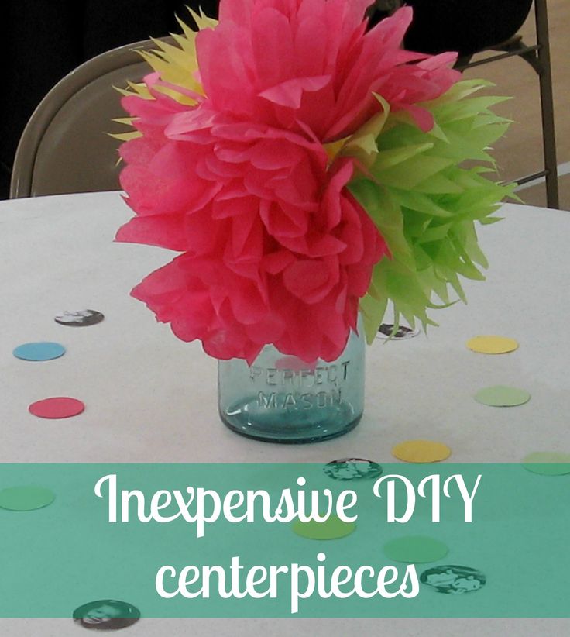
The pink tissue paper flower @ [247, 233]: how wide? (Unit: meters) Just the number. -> 0.20
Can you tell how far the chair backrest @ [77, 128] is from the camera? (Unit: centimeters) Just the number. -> 203
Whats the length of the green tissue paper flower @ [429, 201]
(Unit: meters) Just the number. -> 0.16
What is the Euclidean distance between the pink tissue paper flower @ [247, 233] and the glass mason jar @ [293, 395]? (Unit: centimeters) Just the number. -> 17
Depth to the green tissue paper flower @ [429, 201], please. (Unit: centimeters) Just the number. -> 117
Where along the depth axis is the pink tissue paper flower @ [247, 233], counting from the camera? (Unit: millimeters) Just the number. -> 1119
